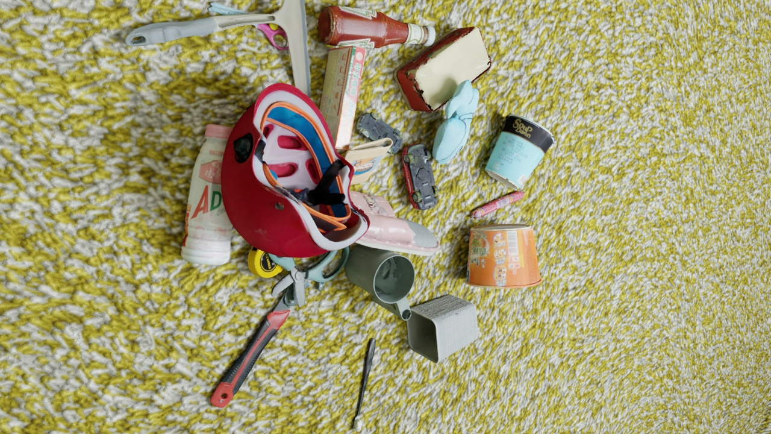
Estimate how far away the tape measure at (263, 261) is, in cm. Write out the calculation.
Edges: (250, 250), (275, 275)
Real size across the line of sight ≈ 5.6 cm
Size in pixels = √((275 - 250)² + (275 - 250)²) = 35 px
Focal length ≈ 550 px
Depth = focal length · real size / size in pixels = 550 · 5.6 / 35 = 88.0 cm
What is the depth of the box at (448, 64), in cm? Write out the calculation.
Edges: (404, 100), (483, 41)
Real size across the line of sight ≈ 17.2 cm
Size in pixels = √((483 - 404)² + (100 - 41)²) = 99 px
Depth = focal length · real size / size in pixels = 550 · 17.2 / 99 = 95.6 cm
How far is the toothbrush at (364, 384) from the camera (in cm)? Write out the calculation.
Edges: (372, 338), (355, 430)
Real size across the line of sight ≈ 17.6 cm
Size in pixels = √((372 - 355)² + (430 - 338)²) = 94 px
Depth = focal length · real size / size in pixels = 550 · 17.6 / 94 = 103.0 cm
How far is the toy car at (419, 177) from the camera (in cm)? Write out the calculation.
Edges: (414, 144), (425, 210)
Real size across the line of sight ≈ 12.1 cm
Size in pixels = √((425 - 414)² + (210 - 144)²) = 67 px
Depth = focal length · real size / size in pixels = 550 · 12.1 / 67 = 99.3 cm
